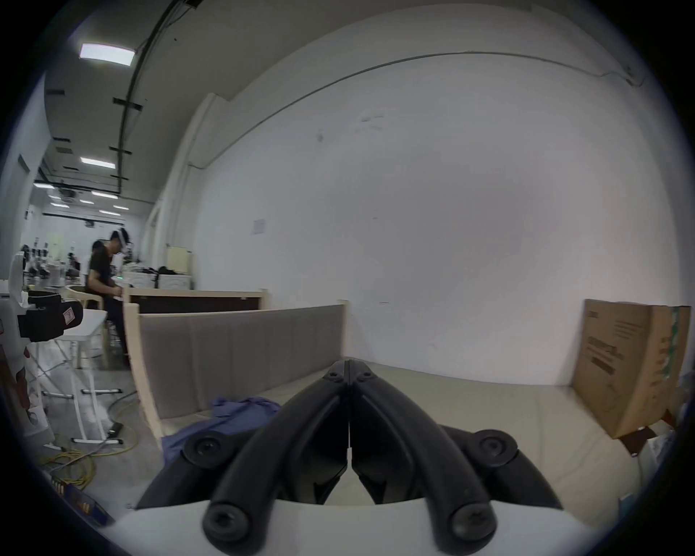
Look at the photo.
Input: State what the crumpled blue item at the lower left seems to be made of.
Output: Some kind of fabric
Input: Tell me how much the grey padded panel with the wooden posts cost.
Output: Can't tell from the photo.
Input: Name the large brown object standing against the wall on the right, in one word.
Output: Box
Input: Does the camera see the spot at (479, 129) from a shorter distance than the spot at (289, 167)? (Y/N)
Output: Y
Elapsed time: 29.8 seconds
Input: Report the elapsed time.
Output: The elapsed time is 29.8 seconds.
